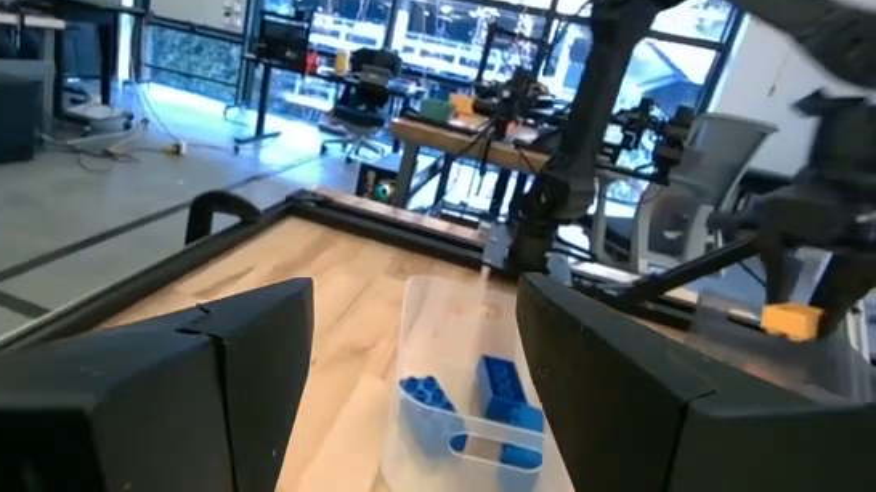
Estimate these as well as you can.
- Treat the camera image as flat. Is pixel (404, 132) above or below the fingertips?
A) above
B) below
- A)
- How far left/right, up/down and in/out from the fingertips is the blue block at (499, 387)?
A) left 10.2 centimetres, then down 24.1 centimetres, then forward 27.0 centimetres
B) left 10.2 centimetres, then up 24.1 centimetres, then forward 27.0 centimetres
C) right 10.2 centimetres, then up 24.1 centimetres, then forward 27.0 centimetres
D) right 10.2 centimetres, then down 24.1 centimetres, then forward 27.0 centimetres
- D)
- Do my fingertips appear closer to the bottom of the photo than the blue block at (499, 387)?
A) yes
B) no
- B)
